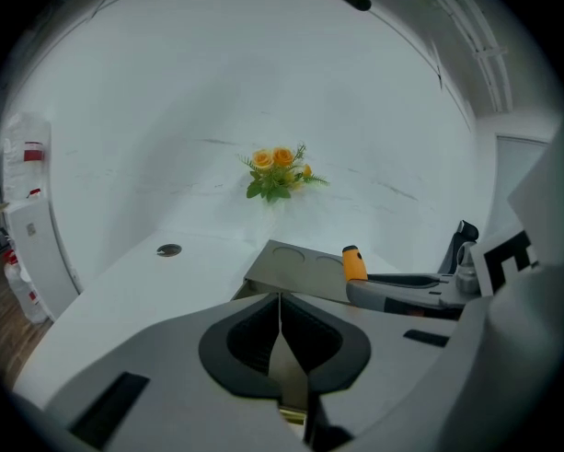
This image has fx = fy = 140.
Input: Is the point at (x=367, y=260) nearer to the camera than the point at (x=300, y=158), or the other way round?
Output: The point at (x=300, y=158).
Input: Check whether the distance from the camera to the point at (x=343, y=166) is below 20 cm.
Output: No.
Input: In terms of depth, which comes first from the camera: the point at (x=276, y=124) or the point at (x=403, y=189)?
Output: The point at (x=276, y=124).
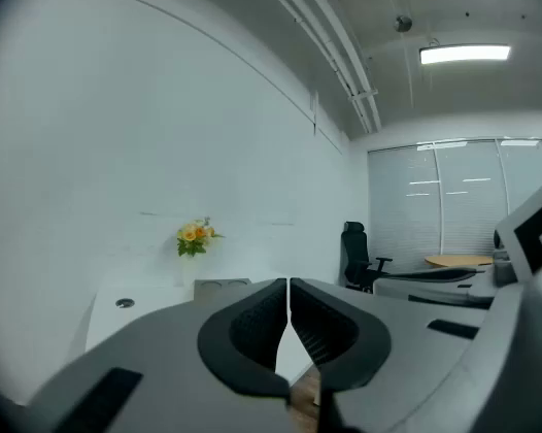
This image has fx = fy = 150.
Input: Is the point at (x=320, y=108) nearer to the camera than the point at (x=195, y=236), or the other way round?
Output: The point at (x=195, y=236).
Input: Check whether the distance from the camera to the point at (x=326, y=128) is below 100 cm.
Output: No.
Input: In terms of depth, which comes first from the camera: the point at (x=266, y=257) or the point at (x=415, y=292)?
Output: The point at (x=415, y=292).
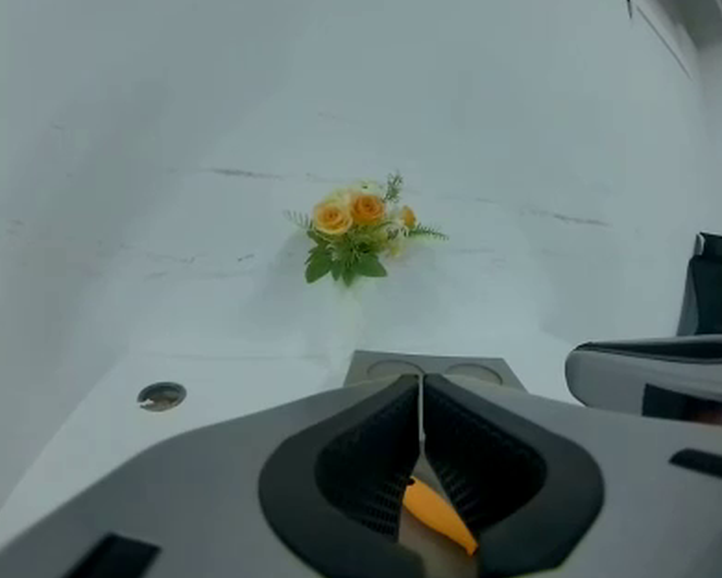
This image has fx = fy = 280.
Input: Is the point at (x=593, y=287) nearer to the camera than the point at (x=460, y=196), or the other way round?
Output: The point at (x=460, y=196).
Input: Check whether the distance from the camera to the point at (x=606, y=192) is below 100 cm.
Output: Yes.
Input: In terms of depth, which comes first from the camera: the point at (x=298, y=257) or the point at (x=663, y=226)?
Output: The point at (x=298, y=257).
